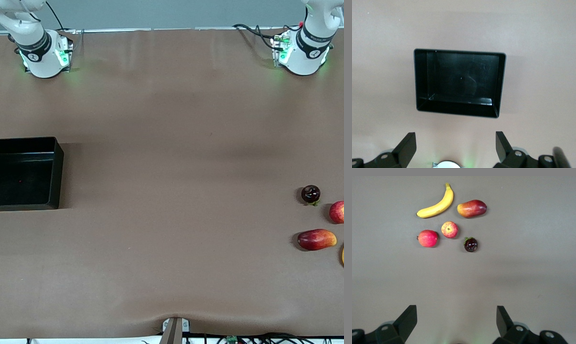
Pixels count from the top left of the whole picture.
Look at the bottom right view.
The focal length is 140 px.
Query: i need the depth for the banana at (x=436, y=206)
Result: 569 mm.
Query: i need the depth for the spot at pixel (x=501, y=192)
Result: 585 mm.
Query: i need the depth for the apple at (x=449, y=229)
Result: 554 mm.
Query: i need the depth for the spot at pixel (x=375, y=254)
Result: 642 mm.
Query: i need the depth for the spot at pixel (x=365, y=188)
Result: 599 mm.
